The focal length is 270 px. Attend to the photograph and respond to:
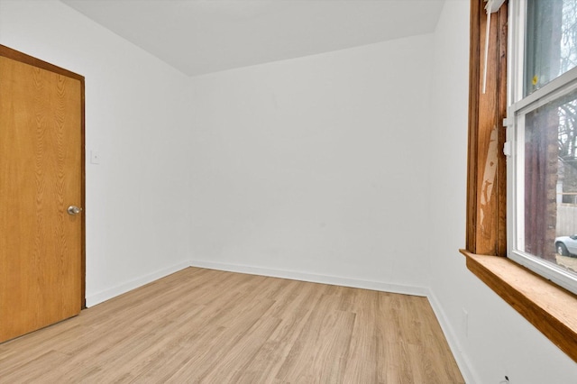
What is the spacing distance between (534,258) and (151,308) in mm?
2751

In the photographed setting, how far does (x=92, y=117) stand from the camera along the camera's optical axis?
8.27 ft

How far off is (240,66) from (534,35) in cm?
302

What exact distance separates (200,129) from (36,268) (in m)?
2.34

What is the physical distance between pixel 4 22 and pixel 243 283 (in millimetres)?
2995

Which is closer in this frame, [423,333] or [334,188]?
[423,333]

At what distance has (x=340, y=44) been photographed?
2.92 m

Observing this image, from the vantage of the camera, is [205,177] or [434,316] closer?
[434,316]

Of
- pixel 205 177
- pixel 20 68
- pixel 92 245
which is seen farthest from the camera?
pixel 205 177

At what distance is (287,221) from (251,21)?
217 cm

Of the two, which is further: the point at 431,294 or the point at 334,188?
the point at 334,188

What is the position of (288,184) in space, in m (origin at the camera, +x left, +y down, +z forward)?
(0.01, -0.09, 3.29)

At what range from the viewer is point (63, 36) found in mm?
2283

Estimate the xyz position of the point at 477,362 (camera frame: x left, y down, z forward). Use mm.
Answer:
(-991, 896, 1392)

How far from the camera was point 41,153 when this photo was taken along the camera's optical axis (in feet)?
6.84

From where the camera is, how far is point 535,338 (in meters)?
0.88

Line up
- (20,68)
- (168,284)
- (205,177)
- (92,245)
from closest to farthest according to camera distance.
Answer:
(20,68)
(92,245)
(168,284)
(205,177)

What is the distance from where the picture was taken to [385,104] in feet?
9.46

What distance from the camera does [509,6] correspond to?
1.34 meters

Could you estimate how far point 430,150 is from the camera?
9.00 ft

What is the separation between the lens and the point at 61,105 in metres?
2.23

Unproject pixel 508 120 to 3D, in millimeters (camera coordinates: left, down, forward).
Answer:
(-1091, -355, 1313)

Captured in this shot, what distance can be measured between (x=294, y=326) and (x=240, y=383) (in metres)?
0.70
